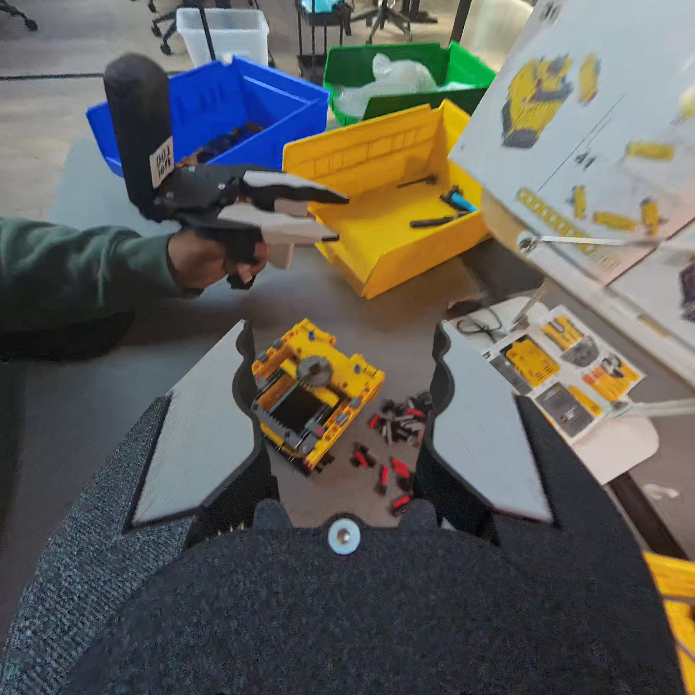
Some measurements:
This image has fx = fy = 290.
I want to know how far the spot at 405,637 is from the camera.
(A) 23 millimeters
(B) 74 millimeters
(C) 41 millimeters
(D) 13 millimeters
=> C
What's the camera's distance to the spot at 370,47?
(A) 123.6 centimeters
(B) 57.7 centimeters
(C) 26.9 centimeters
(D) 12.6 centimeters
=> B
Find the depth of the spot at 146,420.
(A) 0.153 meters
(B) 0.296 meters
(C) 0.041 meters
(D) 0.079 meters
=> D
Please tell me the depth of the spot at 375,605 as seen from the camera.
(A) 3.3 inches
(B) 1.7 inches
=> B
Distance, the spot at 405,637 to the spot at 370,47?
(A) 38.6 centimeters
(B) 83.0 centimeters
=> B
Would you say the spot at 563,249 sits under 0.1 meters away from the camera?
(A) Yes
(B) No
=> B
